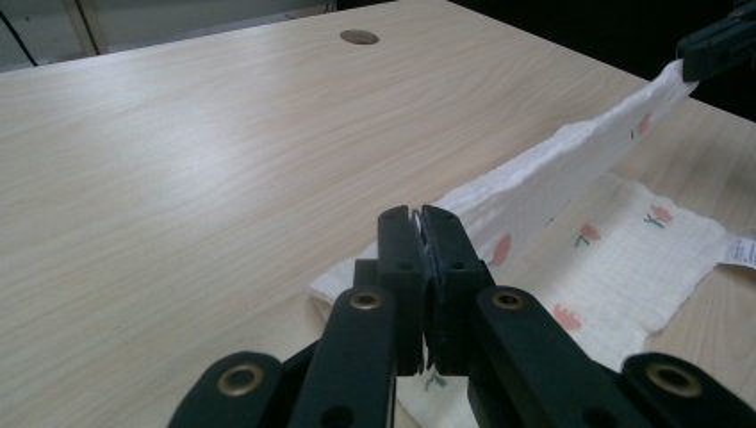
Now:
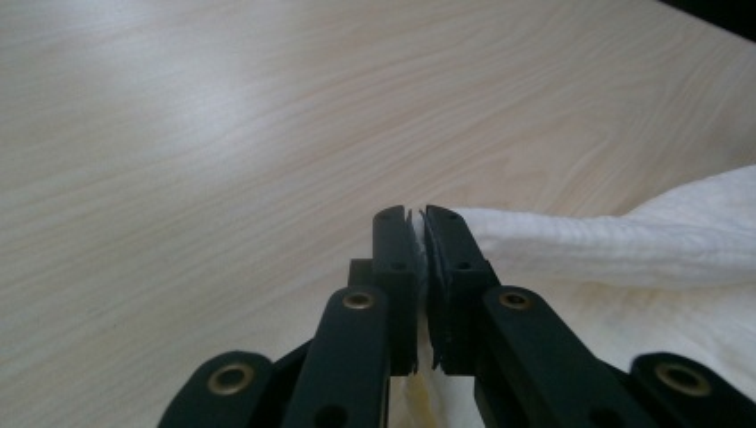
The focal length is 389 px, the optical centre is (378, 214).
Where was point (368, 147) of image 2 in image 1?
[334, 191]
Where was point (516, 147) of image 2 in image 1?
[457, 184]
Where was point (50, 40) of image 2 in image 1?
[73, 118]
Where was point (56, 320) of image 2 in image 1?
[89, 337]
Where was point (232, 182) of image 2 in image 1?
[224, 225]
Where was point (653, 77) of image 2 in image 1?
[578, 120]
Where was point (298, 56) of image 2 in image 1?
[277, 119]
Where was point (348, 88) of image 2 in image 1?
[318, 144]
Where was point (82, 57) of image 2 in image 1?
[99, 131]
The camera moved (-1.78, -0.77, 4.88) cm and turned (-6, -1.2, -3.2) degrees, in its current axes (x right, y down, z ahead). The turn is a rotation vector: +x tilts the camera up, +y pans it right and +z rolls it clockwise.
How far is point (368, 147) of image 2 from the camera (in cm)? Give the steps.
In image 1: (334, 191)
Lens distortion: small
Corrected for the turn = (334, 191) rotated by (6, 1.2, 3.2) degrees = (344, 148)
Shift in x = 344 - 368 = -24 px
Pixels from centre = 344 - 378 = -34 px
Depth = (focal length * move right - pixels from centre * move ahead) / shift = (389 * (-1.78) - (-34) * 4.88) / (-24) = (-692.42 - (-165.92)) / (-24) = -526.5 / (-24) = 21.9 cm
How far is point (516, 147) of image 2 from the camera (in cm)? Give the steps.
In image 1: (457, 184)
Lens distortion: small
Corrected for the turn = (457, 184) rotated by (6, 1.2, 3.2) degrees = (469, 147)
Shift in x = 469 - 516 = -47 px
Pixels from centre = 469 - 378 = 91 px
Depth = (focal length * move right - pixels from centre * move ahead) / shift = (389 * (-1.78) - 91 * 4.88) / (-47) = (-692.42 - 444.08) / (-47) = -1136.5 / (-47) = 24.2 cm
